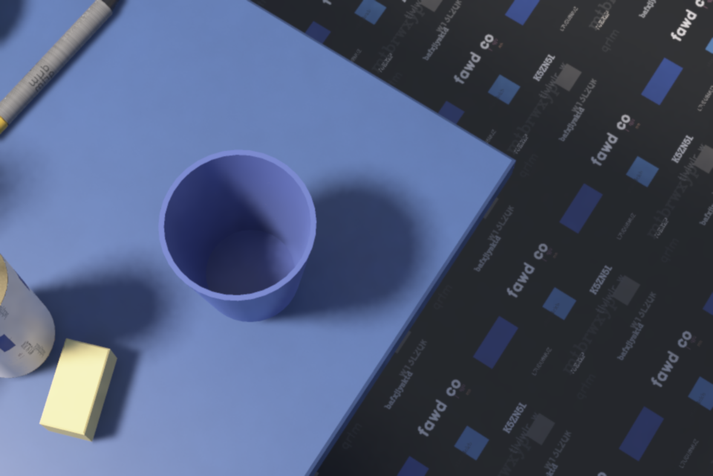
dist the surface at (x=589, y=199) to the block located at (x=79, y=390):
98 cm
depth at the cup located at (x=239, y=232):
91 cm
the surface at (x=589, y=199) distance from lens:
173 cm
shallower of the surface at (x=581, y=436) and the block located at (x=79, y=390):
The block located at (x=79, y=390)
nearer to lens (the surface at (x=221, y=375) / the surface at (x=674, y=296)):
The surface at (x=221, y=375)
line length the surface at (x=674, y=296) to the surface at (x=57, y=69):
96 cm
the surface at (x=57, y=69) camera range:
94 cm
